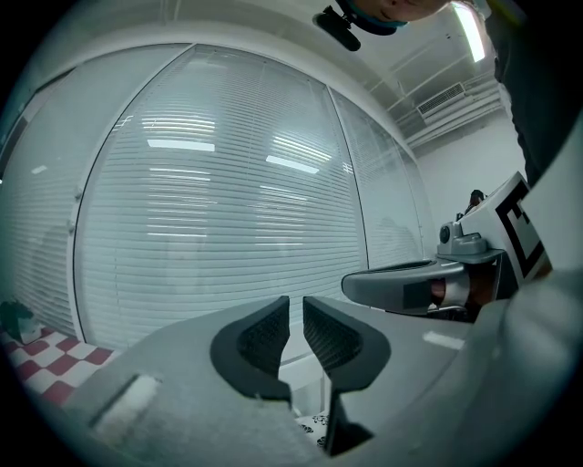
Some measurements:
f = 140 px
Q: Any idea how far the point at (194, 257) is from the point at (197, 212)?
A. 2.5cm
B. 11.9cm
C. 5.4cm
D. 1.1cm
A: B. 11.9cm
Q: How far into the scene is the point at (376, 180), counting from the camera?
A. 168.6cm
B. 81.4cm
A: B. 81.4cm
Q: farther from camera: the point at (369, 177) or the point at (197, 212)?
A. the point at (197, 212)
B. the point at (369, 177)
A: B. the point at (369, 177)
Q: Along the viewing direction, how far away is the point at (194, 257)?
A. 30.5cm
B. 18.3cm
A: A. 30.5cm
